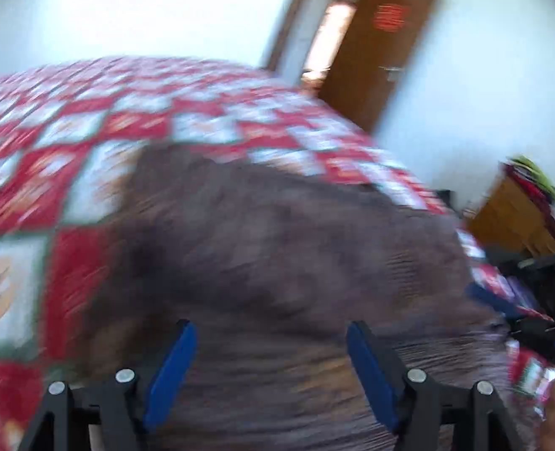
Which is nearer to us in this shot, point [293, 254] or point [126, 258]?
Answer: point [126, 258]
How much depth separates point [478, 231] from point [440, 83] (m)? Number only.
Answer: 0.496
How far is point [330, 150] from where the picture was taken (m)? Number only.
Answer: 0.408
